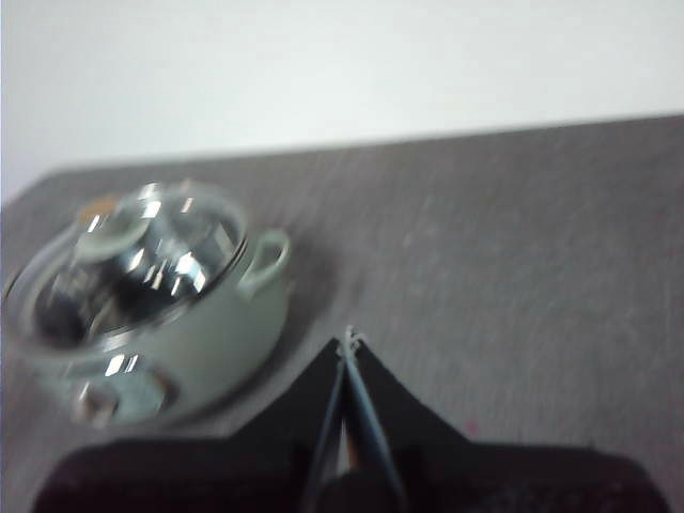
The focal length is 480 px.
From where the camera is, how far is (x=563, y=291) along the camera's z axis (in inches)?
19.11

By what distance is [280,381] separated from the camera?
0.48 metres

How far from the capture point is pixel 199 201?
0.51 m

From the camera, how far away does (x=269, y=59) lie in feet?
2.50

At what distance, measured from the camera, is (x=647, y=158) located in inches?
24.09

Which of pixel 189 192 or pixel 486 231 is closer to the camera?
pixel 189 192

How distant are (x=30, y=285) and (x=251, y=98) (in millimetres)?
477

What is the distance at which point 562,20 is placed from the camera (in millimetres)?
629

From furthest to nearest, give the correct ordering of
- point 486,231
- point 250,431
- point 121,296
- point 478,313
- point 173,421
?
point 486,231, point 121,296, point 478,313, point 173,421, point 250,431

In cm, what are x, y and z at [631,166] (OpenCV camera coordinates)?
(35.2, -11.2, 60.8)

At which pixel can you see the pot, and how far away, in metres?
(160, 321), 0.383 metres

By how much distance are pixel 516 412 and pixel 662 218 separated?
0.29 metres

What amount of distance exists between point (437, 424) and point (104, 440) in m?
0.48

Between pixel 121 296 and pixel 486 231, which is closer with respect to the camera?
pixel 121 296

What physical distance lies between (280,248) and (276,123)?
0.44 meters

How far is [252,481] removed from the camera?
0.05m

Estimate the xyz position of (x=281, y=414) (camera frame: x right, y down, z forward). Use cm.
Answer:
(-1.2, 2.9, 8.7)

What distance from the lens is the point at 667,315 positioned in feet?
1.44
